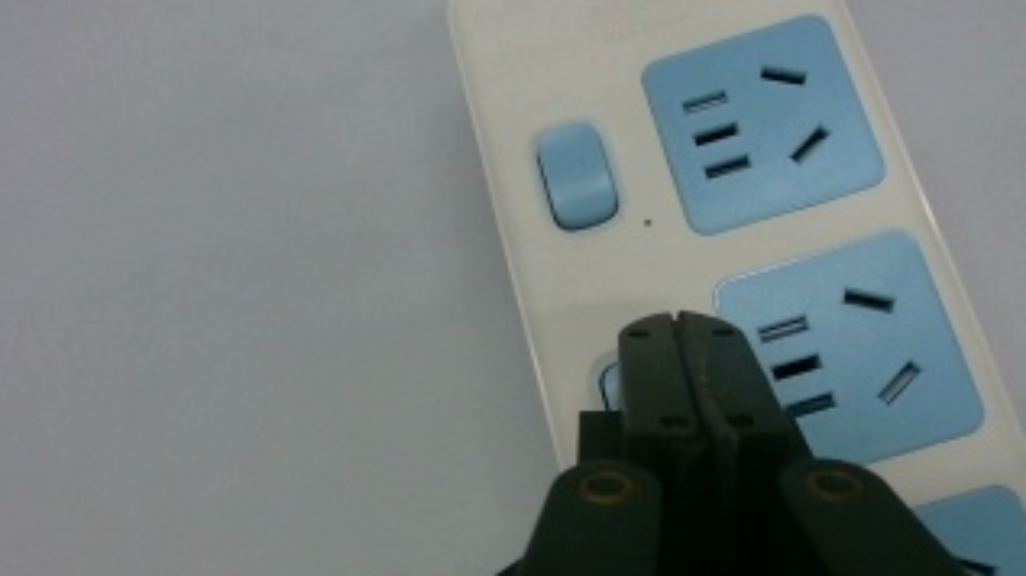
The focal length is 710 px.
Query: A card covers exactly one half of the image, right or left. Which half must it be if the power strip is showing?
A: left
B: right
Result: A: left
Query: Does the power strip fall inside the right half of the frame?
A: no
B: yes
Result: B: yes
